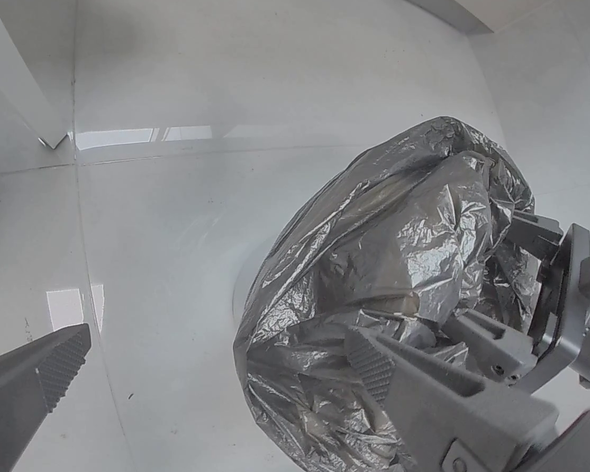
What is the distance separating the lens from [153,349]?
275 millimetres

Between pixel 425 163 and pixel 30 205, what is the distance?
35.0 cm

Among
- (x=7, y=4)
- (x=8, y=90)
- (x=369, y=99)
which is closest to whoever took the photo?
(x=8, y=90)

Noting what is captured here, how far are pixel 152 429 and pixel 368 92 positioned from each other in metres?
0.629

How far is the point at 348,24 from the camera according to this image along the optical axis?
1.580ft

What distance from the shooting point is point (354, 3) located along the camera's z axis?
0.505 meters

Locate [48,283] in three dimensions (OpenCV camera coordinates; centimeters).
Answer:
(-25.1, 6.1, 21.2)

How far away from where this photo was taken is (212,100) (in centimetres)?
31.9

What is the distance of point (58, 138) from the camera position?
204 mm

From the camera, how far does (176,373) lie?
0.946 feet

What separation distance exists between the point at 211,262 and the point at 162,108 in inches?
7.89

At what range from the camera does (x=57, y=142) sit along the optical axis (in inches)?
8.13

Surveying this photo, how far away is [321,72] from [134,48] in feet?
1.001

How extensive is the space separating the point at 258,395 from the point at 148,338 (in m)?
0.229

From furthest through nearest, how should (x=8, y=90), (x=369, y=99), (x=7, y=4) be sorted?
(x=369, y=99) → (x=7, y=4) → (x=8, y=90)

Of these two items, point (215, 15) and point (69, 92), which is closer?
point (69, 92)

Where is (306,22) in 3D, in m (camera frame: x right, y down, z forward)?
(0.045, -0.381, 0.419)

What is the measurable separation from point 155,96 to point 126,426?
411 millimetres

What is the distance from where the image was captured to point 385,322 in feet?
0.351

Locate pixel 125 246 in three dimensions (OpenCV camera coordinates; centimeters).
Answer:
(-18.1, 1.6, 26.0)

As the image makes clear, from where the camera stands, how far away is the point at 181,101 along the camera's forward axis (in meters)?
0.295

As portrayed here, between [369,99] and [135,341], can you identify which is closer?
[135,341]
